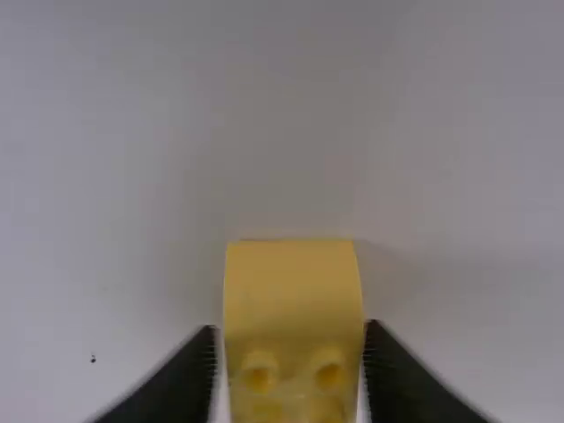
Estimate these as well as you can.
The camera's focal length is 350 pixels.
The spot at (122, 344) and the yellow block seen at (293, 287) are 6.9 cm apart.
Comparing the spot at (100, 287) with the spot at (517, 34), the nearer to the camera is the spot at (517, 34).
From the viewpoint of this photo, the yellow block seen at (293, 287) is 7.8 cm away.
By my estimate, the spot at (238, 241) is 9.5 cm from the camera.
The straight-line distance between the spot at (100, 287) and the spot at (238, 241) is 4.4 cm.
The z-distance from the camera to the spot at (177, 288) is 10.2 cm.
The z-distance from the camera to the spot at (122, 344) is 11.3 cm.
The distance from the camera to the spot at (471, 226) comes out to 9.4 cm.
